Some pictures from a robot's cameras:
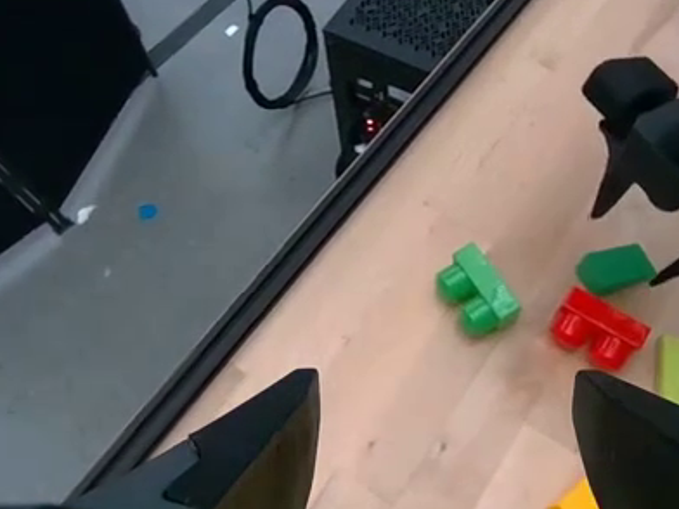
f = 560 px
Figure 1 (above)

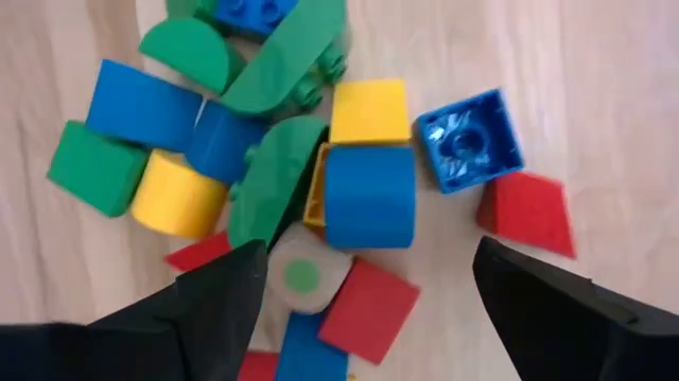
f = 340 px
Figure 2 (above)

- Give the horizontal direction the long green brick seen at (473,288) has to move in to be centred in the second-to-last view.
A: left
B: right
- A
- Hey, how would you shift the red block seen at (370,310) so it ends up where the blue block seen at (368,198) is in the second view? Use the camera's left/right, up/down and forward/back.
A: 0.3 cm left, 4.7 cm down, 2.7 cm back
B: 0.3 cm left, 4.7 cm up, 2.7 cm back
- B
